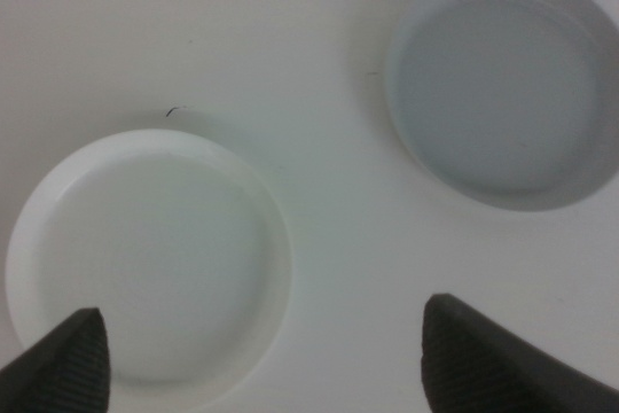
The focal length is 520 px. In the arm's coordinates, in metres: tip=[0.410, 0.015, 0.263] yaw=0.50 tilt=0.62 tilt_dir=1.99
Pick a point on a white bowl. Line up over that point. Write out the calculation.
White bowl: at (151, 255)
Where the gripper would land: (249, 332)
Offset right in the picture ≈ -0.065 m
Offset up in the picture ≈ 0.055 m
Picture right, in the arm's axes = (cos(yaw), sin(yaw)) = (cos(0.50), sin(0.50)) = (0.878, 0.479)
Picture up, in the arm's axes = (-sin(yaw), cos(yaw)) = (-0.479, 0.878)
Move = offset right × picture right + offset up × picture up = -0.065 × (0.878, 0.479) + 0.055 × (-0.479, 0.878) = (-0.083, 0.017) m
Goal = tip + move = (0.410, 0.015) + (-0.083, 0.017) = (0.327, 0.032) m
Distance to move = √((-0.083)² + 0.017²) = 0.085 m
Lined up before moving (within 0.02 m)? 0.085 ≥ 0.02, so no
